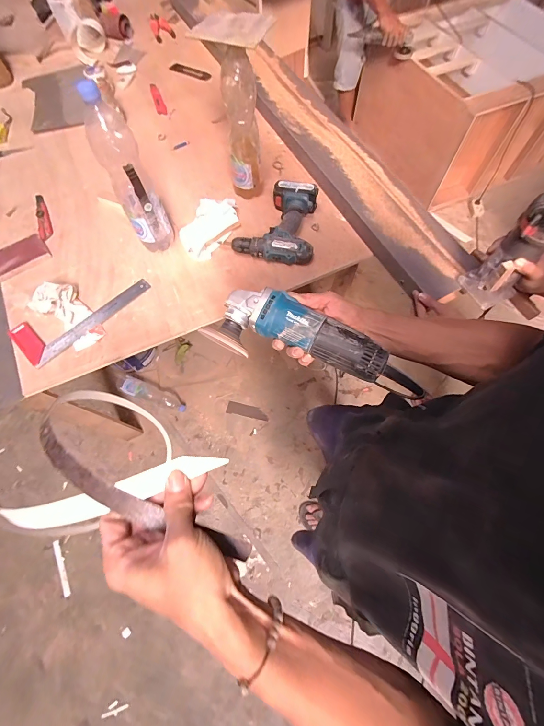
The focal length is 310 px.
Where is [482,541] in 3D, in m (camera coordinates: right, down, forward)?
(0.140, 0.119, 0.209)

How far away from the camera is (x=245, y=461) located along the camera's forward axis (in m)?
1.42

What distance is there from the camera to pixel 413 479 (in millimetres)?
311

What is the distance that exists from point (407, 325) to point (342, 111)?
8.204 feet

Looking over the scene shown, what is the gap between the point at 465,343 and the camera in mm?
439

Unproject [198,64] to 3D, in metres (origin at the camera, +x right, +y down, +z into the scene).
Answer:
(-0.280, -1.131, 1.193)

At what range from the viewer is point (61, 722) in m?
1.08

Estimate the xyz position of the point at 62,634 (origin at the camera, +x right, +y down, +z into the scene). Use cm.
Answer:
(-72.3, 93.3, 108.4)

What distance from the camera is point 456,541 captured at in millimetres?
228

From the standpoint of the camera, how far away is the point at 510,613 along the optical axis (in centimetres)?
17.6

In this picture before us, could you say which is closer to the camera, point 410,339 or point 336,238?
point 410,339

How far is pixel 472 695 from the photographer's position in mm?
191

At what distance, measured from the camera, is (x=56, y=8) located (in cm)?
123.2

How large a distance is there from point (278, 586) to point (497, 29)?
10.352ft

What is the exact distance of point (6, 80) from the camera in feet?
4.01

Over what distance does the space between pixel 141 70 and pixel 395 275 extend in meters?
1.25

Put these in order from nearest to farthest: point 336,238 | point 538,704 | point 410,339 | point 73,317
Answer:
point 538,704 → point 410,339 → point 73,317 → point 336,238

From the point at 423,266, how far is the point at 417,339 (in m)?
0.37

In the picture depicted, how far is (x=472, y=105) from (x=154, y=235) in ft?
5.83

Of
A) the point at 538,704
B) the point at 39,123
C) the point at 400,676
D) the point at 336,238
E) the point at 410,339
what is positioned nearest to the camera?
the point at 538,704

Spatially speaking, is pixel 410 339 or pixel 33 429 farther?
pixel 33 429

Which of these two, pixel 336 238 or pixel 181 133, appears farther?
pixel 181 133

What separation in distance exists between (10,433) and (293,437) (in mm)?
1375
